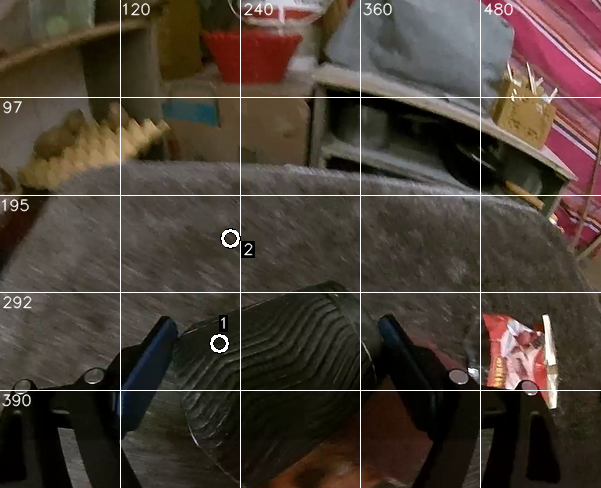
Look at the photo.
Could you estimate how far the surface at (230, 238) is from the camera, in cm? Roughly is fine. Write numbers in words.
Twenty-three centimetres.
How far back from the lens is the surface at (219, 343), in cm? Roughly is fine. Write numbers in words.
Ten centimetres.
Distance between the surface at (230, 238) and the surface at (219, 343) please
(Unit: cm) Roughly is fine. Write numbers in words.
Fourteen centimetres.
